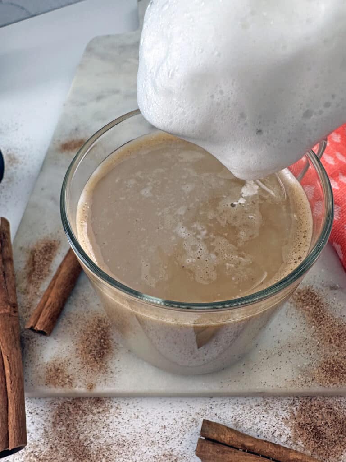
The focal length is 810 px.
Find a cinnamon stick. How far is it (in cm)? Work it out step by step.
Location: (56, 295)
Opposite edges: (36, 331), (75, 256)
Apparent span = √((75 - 36)² + (331 - 256)²) = 85 px
Actual span ≈ 3.2 cm
Distance from the camera = focal length · actual span / apparent span = 810 · 3.2 / 85 = 30.5 cm
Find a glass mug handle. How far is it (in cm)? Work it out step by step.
Location: (317, 154)
Opposite edges: (297, 179), (326, 138)
Apparent span = √((326 - 297)² + (179 - 138)²) = 50 px
Actual span ≈ 1.9 cm
Distance from the camera = focal length · actual span / apparent span = 810 · 1.9 / 50 = 30.8 cm
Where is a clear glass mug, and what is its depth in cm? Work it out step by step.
Location: (173, 319)
Opposite edges: (66, 178), (257, 333)
Apparent span = √((257 - 66)² + (333 - 178)²) = 246 px
Actual span ≈ 8.2 cm
Distance from the camera = focal length · actual span / apparent span = 810 · 8.2 / 246 = 27.0 cm
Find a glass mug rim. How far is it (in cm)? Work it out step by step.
Location: (185, 305)
Opposite edges: (61, 218), (316, 256)
Apparent span = √((316 - 61)² + (256 - 218)²) = 258 px
Actual span ≈ 8.1 cm
Distance from the camera = focal length · actual span / apparent span = 810 · 8.1 / 258 = 25.4 cm
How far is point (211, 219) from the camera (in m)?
0.28
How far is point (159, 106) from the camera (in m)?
0.22
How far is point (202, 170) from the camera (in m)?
0.30
